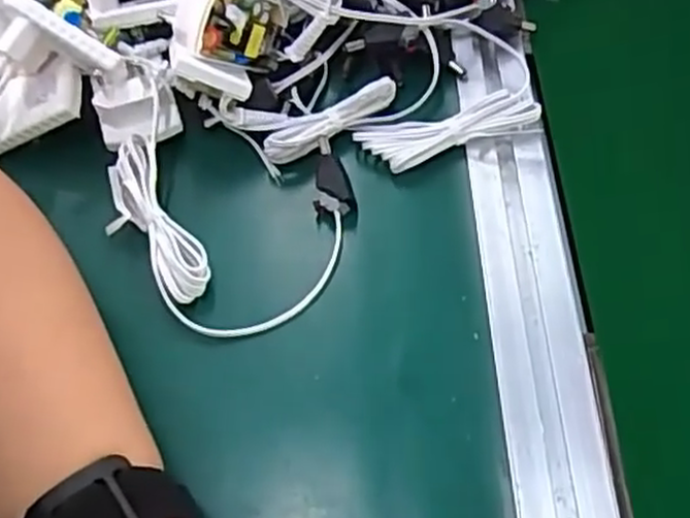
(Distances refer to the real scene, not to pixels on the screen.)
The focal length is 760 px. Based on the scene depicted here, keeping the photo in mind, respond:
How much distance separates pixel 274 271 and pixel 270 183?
0.176 ft

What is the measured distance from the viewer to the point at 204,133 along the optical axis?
1.318ft

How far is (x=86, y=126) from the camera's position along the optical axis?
1.278 ft

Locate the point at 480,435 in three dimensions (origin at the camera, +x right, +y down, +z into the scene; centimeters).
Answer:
(5.6, 7.3, 32.0)

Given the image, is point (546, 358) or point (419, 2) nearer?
point (546, 358)

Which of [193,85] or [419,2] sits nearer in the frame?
[193,85]

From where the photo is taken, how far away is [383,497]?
31.8cm

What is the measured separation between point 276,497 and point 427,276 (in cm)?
11.6

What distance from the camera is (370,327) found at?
349 mm

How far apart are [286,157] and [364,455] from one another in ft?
0.49

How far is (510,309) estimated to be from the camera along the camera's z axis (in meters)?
0.35

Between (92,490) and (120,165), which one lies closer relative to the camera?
(92,490)

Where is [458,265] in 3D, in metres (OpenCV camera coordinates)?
(0.053, 0.003, 0.356)

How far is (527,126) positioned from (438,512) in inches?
7.55

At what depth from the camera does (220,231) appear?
0.38 metres

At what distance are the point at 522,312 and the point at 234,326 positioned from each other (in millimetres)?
131

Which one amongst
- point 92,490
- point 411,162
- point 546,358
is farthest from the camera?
point 411,162

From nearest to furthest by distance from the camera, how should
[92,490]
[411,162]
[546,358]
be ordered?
[92,490], [546,358], [411,162]

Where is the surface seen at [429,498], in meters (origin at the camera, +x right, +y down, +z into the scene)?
(0.035, 0.096, 0.314)

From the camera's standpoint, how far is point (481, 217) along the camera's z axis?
1.196 ft

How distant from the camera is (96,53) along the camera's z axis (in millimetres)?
358

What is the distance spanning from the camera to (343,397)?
0.34 metres

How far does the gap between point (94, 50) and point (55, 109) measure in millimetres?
42
